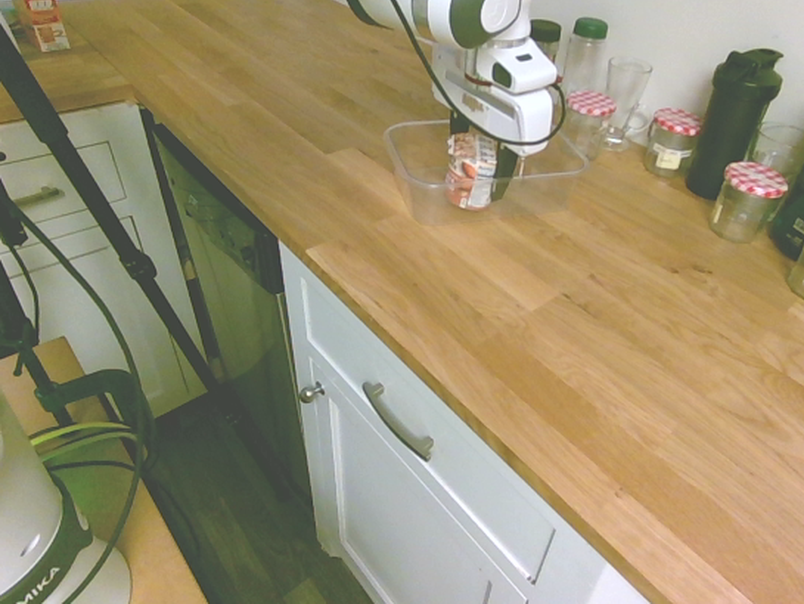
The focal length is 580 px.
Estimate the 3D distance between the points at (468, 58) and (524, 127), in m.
0.10
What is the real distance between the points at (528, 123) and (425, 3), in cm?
17.7
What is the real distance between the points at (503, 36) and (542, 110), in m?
0.09
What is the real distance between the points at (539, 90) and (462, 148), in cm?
17.3
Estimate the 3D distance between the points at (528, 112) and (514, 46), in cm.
7.7
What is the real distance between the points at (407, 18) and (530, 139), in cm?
19.2
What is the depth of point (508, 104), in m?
0.69
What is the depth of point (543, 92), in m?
0.67
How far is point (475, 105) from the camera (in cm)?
73.5
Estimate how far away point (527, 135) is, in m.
0.67
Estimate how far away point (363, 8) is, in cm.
61.1
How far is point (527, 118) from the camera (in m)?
0.66
